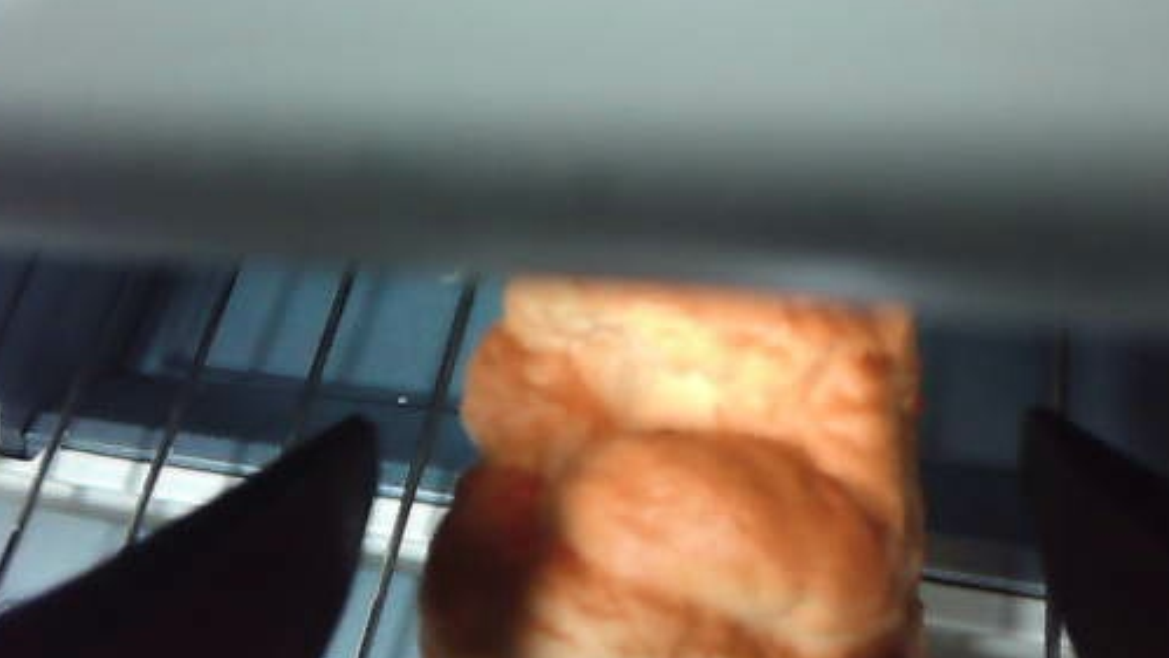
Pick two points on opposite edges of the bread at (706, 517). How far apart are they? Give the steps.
Physical size ≈ 4.9 cm
Edge pixels: (446, 517), (921, 517)
Apparent size = 921 - 446 = 475 px
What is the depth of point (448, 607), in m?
0.10
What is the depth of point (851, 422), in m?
0.10
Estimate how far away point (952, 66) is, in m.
0.11
